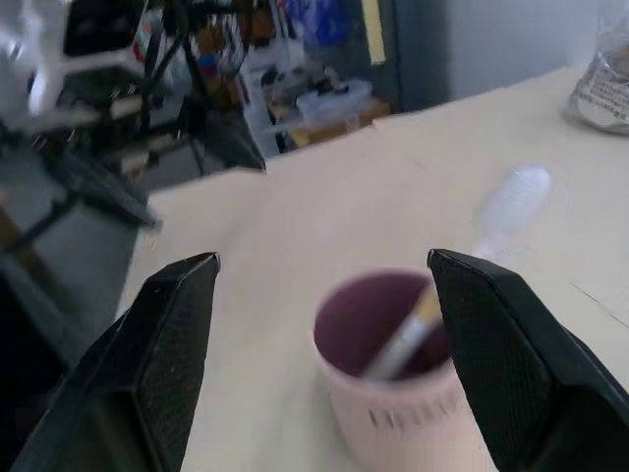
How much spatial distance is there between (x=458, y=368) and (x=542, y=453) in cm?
2.8

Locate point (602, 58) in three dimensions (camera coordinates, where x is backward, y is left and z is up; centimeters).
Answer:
(-48.3, -36.9, 22.3)

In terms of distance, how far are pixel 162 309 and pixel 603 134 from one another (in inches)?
24.76

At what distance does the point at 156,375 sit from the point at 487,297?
0.059 m

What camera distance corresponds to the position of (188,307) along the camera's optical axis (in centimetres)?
7.6

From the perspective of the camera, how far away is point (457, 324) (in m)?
0.088

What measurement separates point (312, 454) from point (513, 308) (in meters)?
0.217

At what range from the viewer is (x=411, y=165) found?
1.840ft

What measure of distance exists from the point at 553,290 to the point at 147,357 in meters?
0.349

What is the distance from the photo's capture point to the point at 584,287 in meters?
0.317

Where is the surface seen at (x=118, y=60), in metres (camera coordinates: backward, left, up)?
(-0.204, 0.102, 0.093)

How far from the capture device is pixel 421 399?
160mm

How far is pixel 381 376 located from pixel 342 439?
68mm

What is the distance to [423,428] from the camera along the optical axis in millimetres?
168

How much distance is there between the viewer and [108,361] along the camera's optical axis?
0.197 feet

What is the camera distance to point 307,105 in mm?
1040

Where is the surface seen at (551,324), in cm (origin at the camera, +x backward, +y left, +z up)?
(-6.4, -4.0, -1.5)

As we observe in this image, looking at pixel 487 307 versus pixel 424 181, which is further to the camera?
pixel 424 181

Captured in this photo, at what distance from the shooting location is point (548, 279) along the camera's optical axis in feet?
1.087
